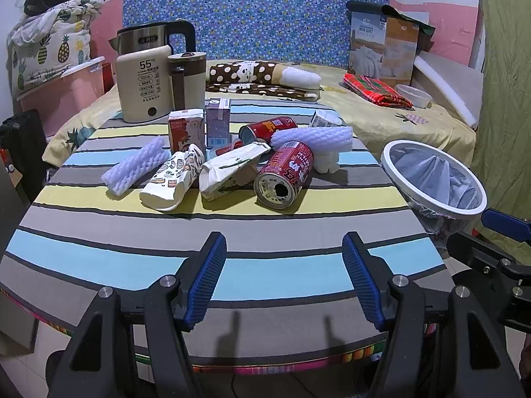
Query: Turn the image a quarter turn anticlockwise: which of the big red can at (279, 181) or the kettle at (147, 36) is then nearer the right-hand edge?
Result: The big red can.
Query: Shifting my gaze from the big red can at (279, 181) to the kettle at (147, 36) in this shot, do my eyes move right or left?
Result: Left.
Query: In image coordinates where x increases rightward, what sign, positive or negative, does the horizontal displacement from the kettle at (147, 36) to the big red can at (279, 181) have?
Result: Positive.
